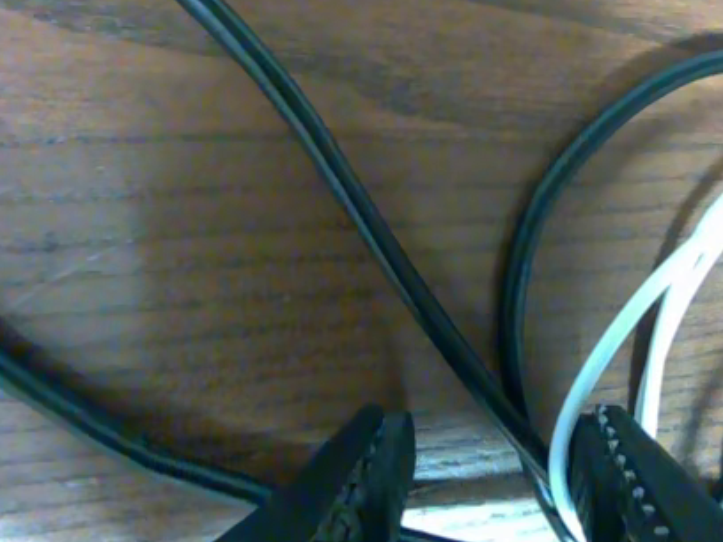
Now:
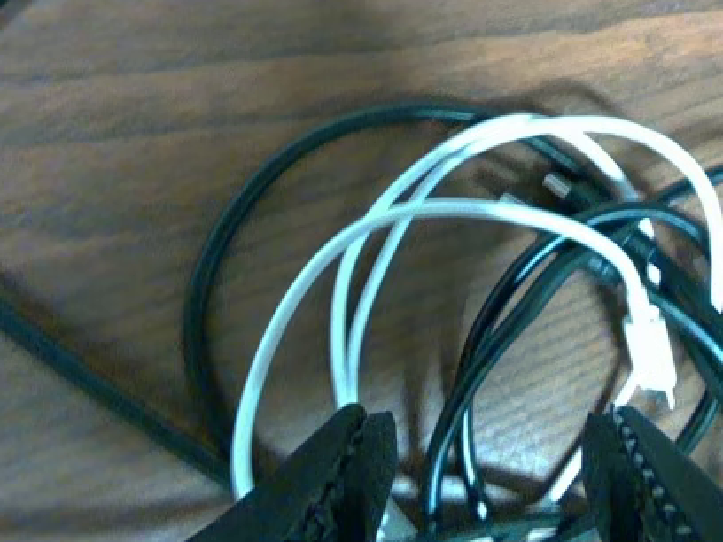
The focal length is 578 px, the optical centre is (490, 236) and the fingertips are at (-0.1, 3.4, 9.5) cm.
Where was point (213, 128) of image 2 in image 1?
[581, 24]
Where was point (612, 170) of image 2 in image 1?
out of view
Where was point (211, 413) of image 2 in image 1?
[509, 363]
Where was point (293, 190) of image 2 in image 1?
[642, 128]
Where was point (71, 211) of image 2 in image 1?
[402, 77]
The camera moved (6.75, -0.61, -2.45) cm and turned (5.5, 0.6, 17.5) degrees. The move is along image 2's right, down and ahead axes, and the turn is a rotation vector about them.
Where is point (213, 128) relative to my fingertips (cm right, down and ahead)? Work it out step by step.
In image 1: (581, 24)
Lens distortion: small
Corrected for the turn = (581, 24) rotated by (-5.5, -0.6, -17.5) degrees = (515, 69)
Disparity in x = 515 - 213 = 302 px
Pixels from centre = 515 - 490 = 25 px
Depth = (focal length * move right - pixels from centre * move ahead) / disparity = (578 * 6.75 - 25 * (-2.45)) / 302 = (3901.5 - (-61.25)) / 302 = 3962.75 / 302 = 13.1 cm
Right of the camera = (x - centre x) * depth / focal length = (213 - 490) * 13.1 / 578 = -6.3 cm
Down from the camera = (y - centre y) * depth / focal length = (128 - 236) * 13.1 / 578 = -2.4 cm
Offset = (right, down, depth) - fingertips = (-6.3, -2.4, 13.1) - (-0.1, 3.4, 9.5) = (-6.2, -5.8, 3.6) cm
Between the fingers? no
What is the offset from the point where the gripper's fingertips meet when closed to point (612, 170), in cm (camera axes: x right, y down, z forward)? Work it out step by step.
In image 1: out of view, so can't triangulate
Estimated depth ≈ 14.7 cm
Right of the camera = (x - centre x) * depth / focal length = (612 - 490) * 14.7 / 578 = 3.1 cm
Down from the camera = (y - centre y) * depth / focal length = (170 - 236) * 14.7 / 578 = -1.7 cm
Offset = (right, down, depth) - fingertips = (3.1, -1.7, 14.7) - (-0.1, 3.4, 9.5) = (3.2, -5.1, 5.2) cm
Between the fingers? no
